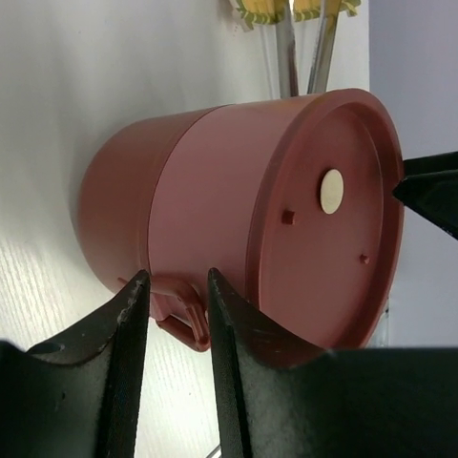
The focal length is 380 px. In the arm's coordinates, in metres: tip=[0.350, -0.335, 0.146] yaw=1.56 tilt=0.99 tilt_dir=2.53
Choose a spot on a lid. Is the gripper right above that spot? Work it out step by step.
Lid: pixel (327, 221)
Going straight down, the gripper lands at: (45, 240)
Gap right in the image ≈ 0.078 m
Gap up in the image ≈ 0.018 m
Image right, in the arm's axes = (cos(yaw), sin(yaw)) = (cos(1.56), sin(1.56)) = (0.011, 1.000)
Image up, in the arm's axes = (-sin(yaw), cos(yaw)) = (-1.000, 0.011)
Move = gap right × image right + gap up × image up = 0.078 × (0.011, 1.000) + 0.018 × (-1.000, 0.011) = (-0.017, 0.078) m
Goal = tip + move = (0.350, -0.335) + (-0.017, 0.078) = (0.333, -0.257) m
Distance to move = √((-0.017)² + 0.078²) = 0.080 m
Lined up (within 0.02 m)? 0.080 ≥ 0.02, so no
